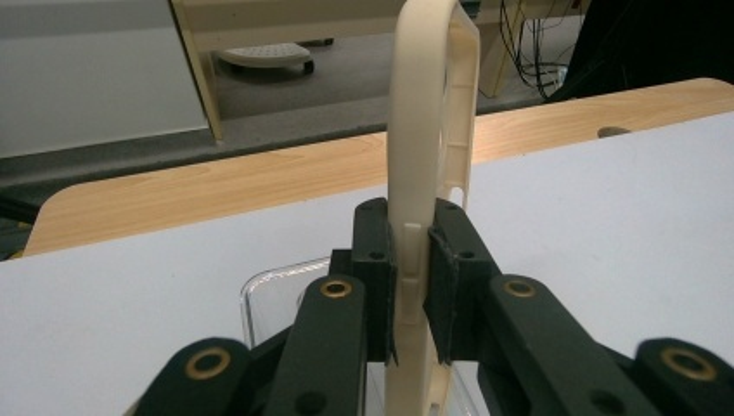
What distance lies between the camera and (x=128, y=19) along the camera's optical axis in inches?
39.82

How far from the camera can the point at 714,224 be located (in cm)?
28.7

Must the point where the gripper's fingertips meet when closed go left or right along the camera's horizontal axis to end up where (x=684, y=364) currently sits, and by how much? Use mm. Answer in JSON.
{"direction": "right", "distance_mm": 37}

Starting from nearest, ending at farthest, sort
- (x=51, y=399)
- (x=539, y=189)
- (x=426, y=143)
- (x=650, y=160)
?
(x=426, y=143) → (x=51, y=399) → (x=539, y=189) → (x=650, y=160)

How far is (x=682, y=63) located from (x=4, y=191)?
2.135 metres

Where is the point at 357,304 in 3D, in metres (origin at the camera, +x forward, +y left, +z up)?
(0.068, 0.002, -0.018)

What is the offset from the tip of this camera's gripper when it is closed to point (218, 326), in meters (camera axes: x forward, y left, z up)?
(0.101, 0.095, -0.061)

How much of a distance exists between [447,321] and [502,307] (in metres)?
0.016

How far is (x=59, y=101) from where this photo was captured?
3.587ft

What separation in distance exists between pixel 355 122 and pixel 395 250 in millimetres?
1430

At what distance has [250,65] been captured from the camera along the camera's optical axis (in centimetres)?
161.7

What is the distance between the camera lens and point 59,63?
1.029m

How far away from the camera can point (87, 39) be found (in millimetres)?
1010

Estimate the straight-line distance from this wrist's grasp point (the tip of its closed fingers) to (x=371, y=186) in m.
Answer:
0.225

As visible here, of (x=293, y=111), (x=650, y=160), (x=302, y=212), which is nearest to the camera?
(x=302, y=212)

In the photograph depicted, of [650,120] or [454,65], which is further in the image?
[650,120]

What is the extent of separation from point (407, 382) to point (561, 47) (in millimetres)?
1876

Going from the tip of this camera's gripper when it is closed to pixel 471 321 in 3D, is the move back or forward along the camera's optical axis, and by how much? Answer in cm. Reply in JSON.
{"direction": "back", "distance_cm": 3.6}

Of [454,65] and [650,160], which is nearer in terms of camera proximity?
[454,65]

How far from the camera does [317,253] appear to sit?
0.834 ft

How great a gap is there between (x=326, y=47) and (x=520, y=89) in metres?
0.979

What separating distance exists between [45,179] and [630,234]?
4.841 feet

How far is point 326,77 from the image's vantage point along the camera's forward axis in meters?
1.722

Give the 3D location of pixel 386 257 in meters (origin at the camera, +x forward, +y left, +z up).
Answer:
(0.079, -0.004, -0.010)

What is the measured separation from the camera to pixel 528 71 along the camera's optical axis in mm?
1671

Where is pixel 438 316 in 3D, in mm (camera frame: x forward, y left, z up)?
(85, -16, -25)

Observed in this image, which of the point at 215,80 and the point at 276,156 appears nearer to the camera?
the point at 276,156
